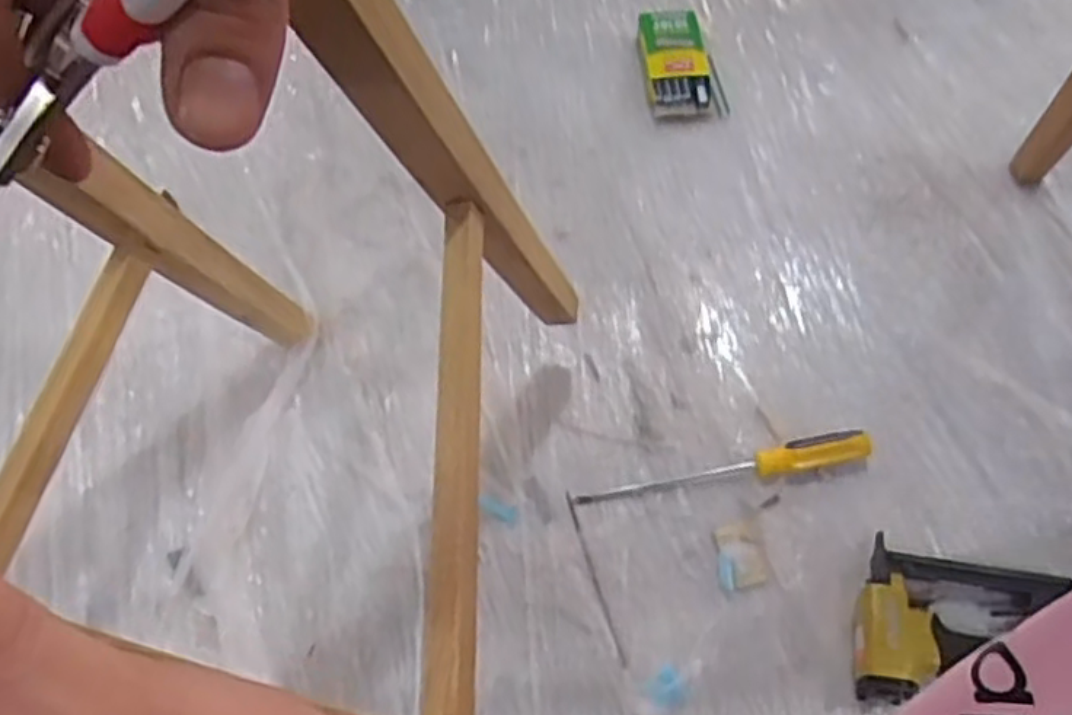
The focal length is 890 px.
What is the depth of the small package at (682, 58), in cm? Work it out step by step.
Edges: (668, 10), (691, 118)
Physical span parallel to the image plane ≈ 13.7 cm
Span in the image = √((691 - 668)² + (118 - 10)²) = 110 px
Depth = focal length · physical span / span in the image = 890 · 13.7 / 110 = 110.8 cm
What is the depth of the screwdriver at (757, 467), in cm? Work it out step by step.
Edges: (570, 504), (872, 443)
Physical span parallel to the image plane ≈ 29.7 cm
Span in the image = √((872 - 570)² + (504 - 443)²) = 308 px
Depth = focal length · physical span / span in the image = 890 · 29.7 / 308 = 85.8 cm
